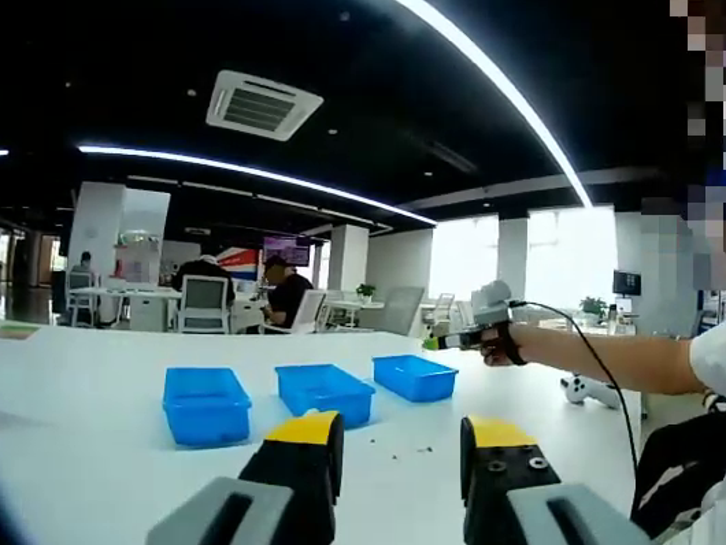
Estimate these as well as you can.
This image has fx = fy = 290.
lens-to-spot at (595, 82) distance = 1.41 m
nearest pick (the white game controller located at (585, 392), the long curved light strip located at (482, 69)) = the white game controller
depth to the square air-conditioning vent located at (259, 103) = 2.05 m
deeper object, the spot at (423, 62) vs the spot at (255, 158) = the spot at (255, 158)
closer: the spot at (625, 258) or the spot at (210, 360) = the spot at (210, 360)
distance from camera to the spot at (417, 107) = 2.36 m
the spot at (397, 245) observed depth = 5.42 m
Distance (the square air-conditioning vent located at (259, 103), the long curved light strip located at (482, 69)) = 1.78 m
